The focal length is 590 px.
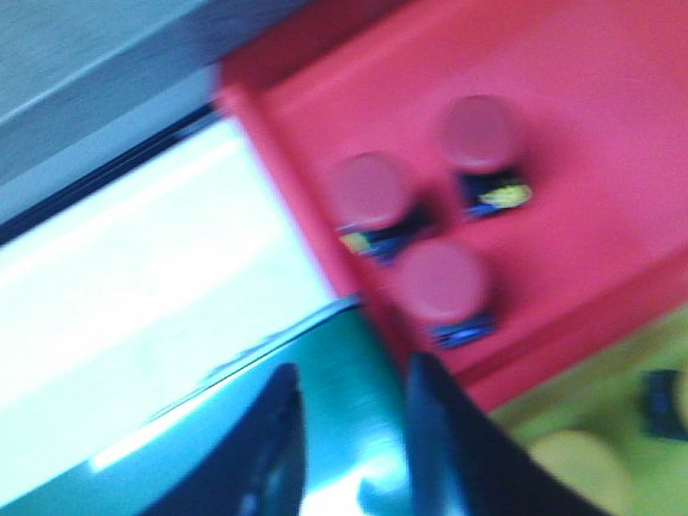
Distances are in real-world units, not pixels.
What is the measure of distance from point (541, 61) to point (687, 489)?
0.236 m

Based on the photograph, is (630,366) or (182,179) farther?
(182,179)

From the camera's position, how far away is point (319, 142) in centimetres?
36.3

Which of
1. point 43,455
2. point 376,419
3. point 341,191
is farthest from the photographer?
point 43,455

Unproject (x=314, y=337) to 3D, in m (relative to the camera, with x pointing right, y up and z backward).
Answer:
(-0.013, -0.035, -0.259)

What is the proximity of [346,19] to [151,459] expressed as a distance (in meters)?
0.266

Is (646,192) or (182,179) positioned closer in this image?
(646,192)

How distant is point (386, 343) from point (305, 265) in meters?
0.098

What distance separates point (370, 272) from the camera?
32.7 centimetres

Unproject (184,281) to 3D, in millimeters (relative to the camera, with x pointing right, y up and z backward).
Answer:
(-98, -14, -362)

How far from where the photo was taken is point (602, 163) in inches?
12.62

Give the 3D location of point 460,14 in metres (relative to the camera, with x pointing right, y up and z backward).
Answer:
(0.072, 0.151, -0.363)

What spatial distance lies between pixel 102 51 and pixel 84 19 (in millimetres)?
25

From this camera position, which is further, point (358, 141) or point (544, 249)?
point (358, 141)

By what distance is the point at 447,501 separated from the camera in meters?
0.091

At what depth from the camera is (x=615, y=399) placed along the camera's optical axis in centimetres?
29.1

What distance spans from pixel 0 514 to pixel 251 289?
16.0 centimetres

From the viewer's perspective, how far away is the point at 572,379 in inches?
11.35

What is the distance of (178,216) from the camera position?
375 millimetres

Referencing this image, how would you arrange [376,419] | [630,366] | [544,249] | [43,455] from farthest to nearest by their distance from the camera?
1. [43,455]
2. [544,249]
3. [630,366]
4. [376,419]

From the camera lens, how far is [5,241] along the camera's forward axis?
399 millimetres

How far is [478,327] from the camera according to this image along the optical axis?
0.923 ft

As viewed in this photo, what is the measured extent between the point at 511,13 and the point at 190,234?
0.240 metres
